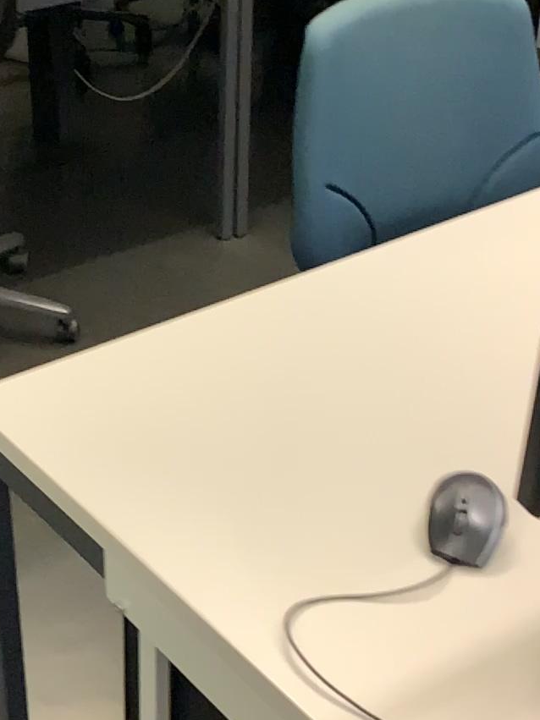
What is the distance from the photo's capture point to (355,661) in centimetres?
103

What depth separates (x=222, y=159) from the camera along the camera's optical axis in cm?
316

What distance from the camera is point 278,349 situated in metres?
1.43

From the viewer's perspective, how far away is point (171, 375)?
138 cm

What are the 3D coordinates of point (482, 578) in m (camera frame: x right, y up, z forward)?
(0.17, -0.18, 1.13)

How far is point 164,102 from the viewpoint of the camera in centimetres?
409

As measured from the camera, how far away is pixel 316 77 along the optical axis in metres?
1.71

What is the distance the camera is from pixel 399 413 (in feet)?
4.37

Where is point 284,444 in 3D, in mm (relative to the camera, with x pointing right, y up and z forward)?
(14, -80, 1277)

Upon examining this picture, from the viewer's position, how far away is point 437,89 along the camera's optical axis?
183cm

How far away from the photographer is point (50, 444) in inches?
50.0
